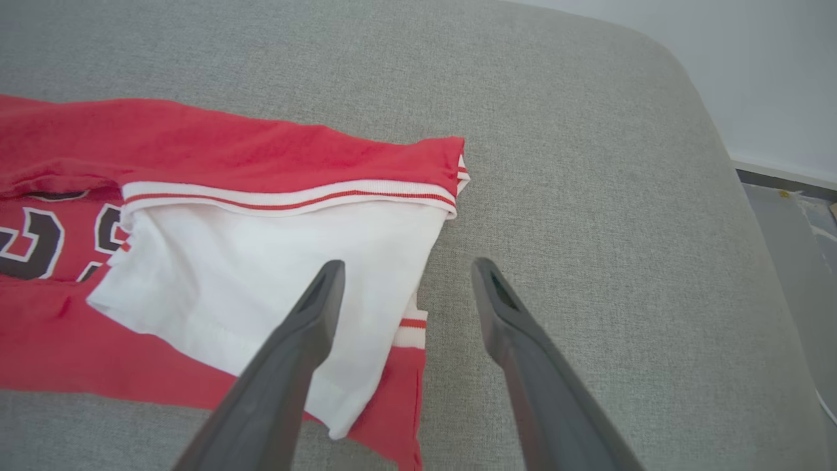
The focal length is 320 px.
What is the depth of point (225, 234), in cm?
15.1
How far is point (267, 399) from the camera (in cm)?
6.3
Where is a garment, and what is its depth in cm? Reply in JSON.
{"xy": [187, 156], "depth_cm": 17.9}
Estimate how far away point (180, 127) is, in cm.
18.0
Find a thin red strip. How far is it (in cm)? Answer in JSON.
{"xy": [353, 191], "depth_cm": 16.5}
